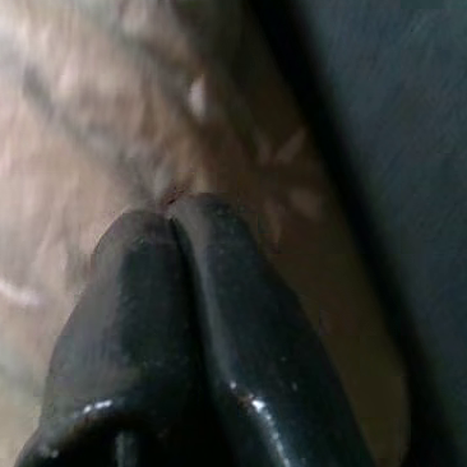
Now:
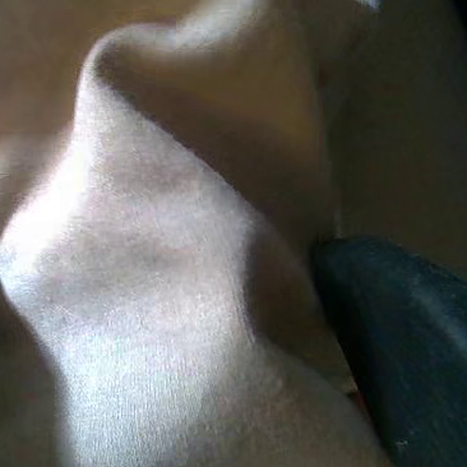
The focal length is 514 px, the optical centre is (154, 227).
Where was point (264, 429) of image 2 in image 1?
out of view
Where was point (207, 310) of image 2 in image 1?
out of view
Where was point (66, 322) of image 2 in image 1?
out of view
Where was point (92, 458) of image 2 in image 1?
out of view
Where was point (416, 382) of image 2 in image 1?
on the gripper
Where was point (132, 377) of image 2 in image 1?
out of view
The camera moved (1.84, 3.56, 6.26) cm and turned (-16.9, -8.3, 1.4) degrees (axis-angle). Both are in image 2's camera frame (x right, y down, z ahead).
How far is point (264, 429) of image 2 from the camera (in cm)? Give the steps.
Match in image 1: out of view, so can't triangulate
Depth by eye ≈ 7.2 cm
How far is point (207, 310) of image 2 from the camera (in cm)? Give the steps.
Match in image 1: out of view, so can't triangulate
Depth by eye ≈ 7.7 cm
